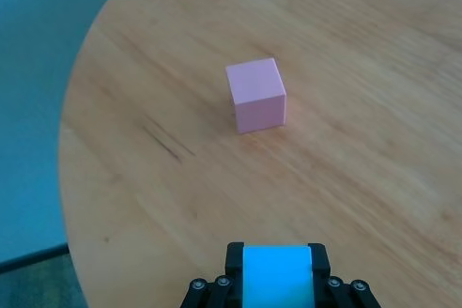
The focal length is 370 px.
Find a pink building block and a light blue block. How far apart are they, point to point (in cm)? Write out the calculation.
Pink building block: pixel (258, 90), depth ≈ 21.0 cm
Light blue block: pixel (277, 271), depth ≈ 15.0 cm
Difference across the image ≈ 8.6 cm
Depth difference = 21.0 − 15.0 = 6.0 cm
Total distance = √(difference across the image² + depth difference²) = √(8.6² + 6.0²) = 10.5 cm
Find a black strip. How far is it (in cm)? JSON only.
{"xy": [30, 259], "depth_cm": 95.8}
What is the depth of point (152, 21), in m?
0.29
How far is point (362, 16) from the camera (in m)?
0.28
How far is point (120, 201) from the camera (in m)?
0.21
